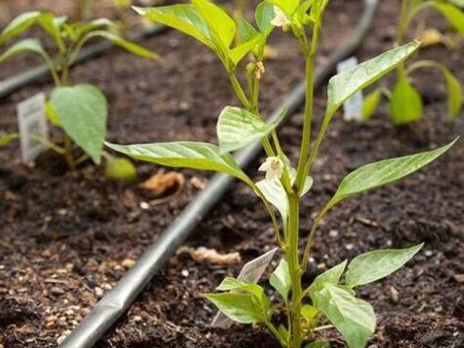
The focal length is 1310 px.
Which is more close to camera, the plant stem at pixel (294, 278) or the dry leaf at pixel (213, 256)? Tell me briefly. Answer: Pretty sure it's the plant stem.
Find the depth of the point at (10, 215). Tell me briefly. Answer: 44.9 inches, roughly.
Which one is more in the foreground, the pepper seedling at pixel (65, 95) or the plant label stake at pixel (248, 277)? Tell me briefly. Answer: the plant label stake
